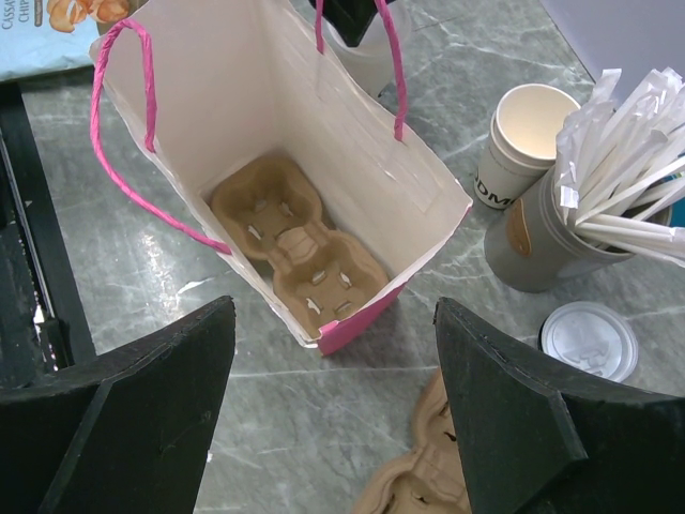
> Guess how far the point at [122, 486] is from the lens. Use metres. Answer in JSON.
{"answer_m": 0.078}
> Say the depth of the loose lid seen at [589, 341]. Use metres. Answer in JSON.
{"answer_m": 0.454}
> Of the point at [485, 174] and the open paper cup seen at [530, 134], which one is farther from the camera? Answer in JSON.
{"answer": "point at [485, 174]"}
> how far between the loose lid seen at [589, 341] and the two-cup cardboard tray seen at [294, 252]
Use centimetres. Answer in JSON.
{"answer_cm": 33.2}
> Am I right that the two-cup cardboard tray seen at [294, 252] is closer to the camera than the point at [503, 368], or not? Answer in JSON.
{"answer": false}
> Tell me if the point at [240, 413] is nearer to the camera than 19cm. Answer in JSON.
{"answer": false}
